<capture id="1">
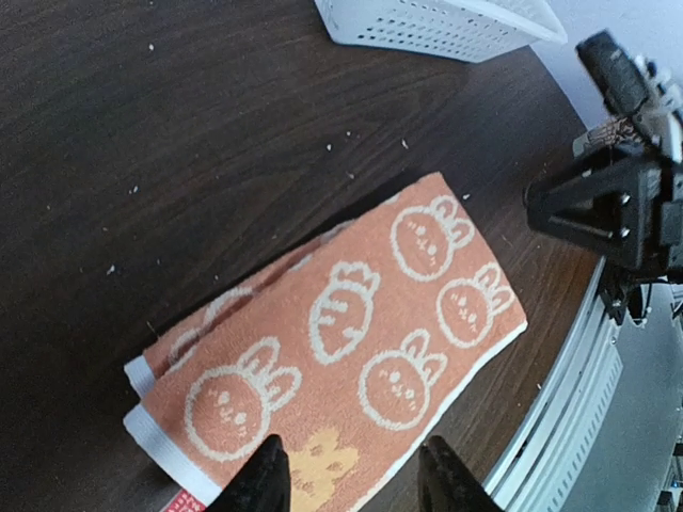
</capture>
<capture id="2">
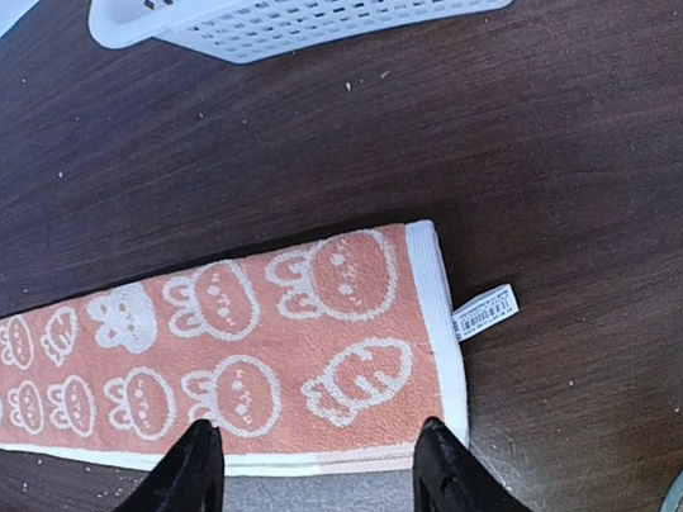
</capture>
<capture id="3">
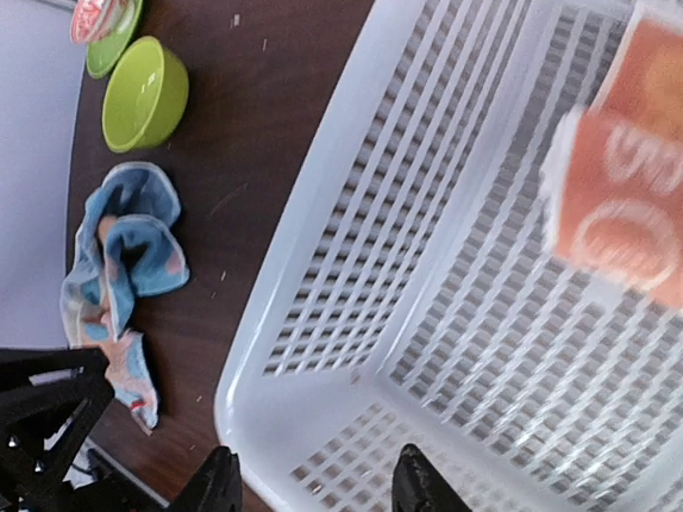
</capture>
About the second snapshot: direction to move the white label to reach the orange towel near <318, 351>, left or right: left
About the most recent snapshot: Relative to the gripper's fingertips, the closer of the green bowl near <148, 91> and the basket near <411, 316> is the basket.
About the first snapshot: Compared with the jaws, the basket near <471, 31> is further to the right in the image.
